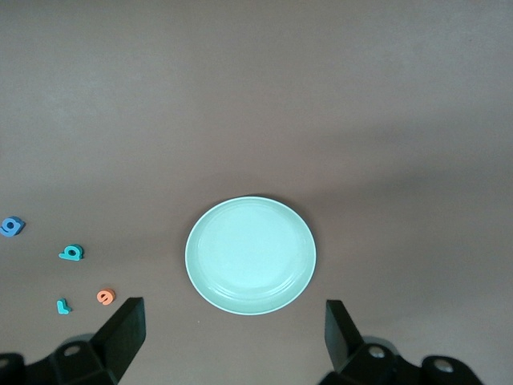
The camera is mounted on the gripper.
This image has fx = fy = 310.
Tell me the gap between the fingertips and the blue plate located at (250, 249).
Roughly 32.8 centimetres
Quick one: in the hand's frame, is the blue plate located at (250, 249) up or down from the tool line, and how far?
Down by 6.5 centimetres
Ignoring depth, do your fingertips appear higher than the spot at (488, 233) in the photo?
No
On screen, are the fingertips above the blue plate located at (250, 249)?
No
